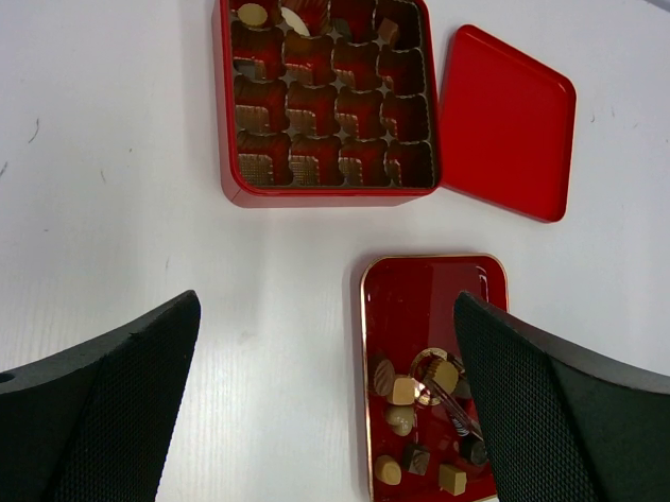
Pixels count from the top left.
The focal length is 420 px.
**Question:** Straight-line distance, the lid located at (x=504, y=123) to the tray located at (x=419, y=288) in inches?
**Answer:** 8.6

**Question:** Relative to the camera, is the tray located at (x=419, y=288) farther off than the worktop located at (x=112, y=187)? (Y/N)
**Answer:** Y.

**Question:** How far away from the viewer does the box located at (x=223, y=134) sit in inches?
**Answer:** 12.5

